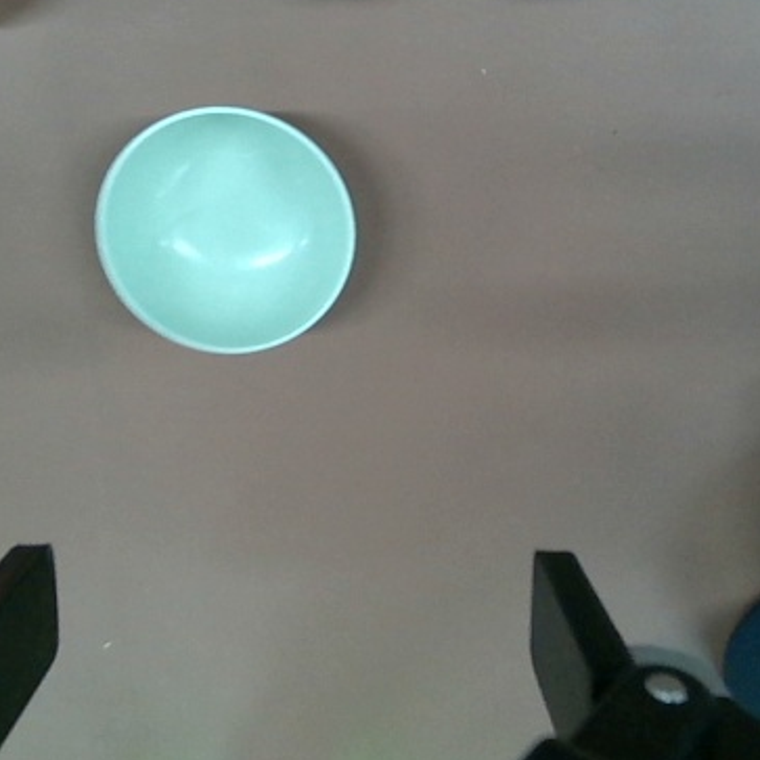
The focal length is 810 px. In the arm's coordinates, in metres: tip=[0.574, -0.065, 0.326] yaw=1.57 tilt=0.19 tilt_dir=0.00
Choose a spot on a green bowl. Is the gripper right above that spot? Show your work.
Green bowl: pixel (227, 229)
Spot straight below the gripper: (328, 218)
Offset right in the image ≈ -0.059 m
Offset up in the image ≈ -0.010 m
Image right, in the arm's axes = (cos(yaw), sin(yaw)) = (cos(1.57), sin(1.57)) = (0.001, 1.000)
Image up, in the arm's axes = (-sin(yaw), cos(yaw)) = (-1.000, 0.001)
Move = offset right × image right + offset up × image up = -0.059 × (0.001, 1.000) + (-0.010) × (-1.000, 0.001) = (0.010, -0.059) m
Target = tip + move = (0.574, -0.065) + (0.010, -0.059) = (0.584, -0.124) m
Length of the move = √(0.010² + (-0.059)²) = 0.060 m
Lined up (within 0.02 m)? 0.060 ≥ 0.02, so no
